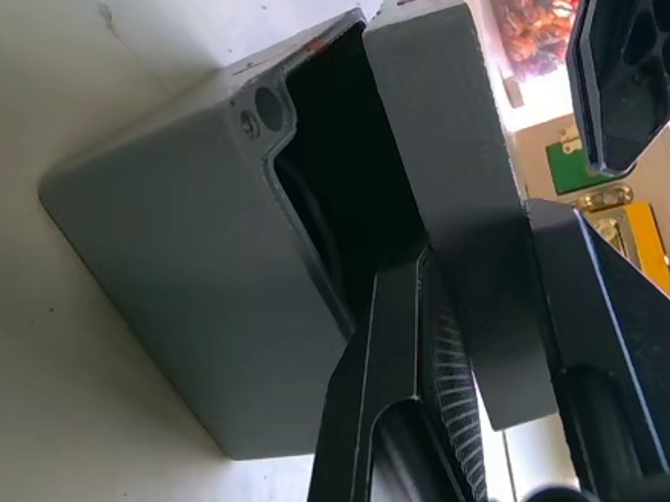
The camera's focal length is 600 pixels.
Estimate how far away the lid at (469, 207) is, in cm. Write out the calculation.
True size ≈ 1.5 cm
Edges: (422, 222), (519, 192)
Apparent size = √((519 − 422)² + (222 − 192)²) = 102 px
Depth = focal length × true size ÷ apparent size = 600 × 1.5 ÷ 102 = 8.8 cm
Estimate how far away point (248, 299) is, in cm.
9.7
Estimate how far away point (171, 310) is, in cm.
10.0
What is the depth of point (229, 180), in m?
0.089
